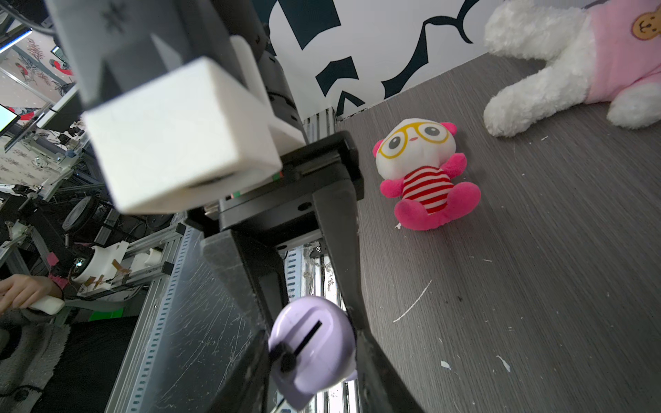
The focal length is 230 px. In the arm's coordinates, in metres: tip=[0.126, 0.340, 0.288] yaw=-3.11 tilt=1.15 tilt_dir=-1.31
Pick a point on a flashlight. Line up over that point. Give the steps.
Flashlight: at (314, 340)
Spot straight below the gripper: (321, 340)
Error right in the picture: about -0.003 m
Error up in the picture: about 0.000 m
Picture right, in the arm's axes = (cos(yaw), sin(yaw)) = (cos(-3.11), sin(-3.11)) = (-1.000, -0.032)
Picture up, in the arm's axes = (-sin(yaw), cos(yaw)) = (0.032, -1.000)
Move = error right * picture right + error up * picture up = -0.003 * (-1.000, -0.032) + 0.000 * (0.032, -1.000) = (0.003, 0.000) m
Target = tip + move = (0.126, 0.340) + (0.003, 0.000) = (0.129, 0.340) m
Distance to move = sqrt(0.003^2 + 0.000^2) = 0.003 m
Lined up before moving (within 0.02 m)? 0.003 < 0.02, so yes
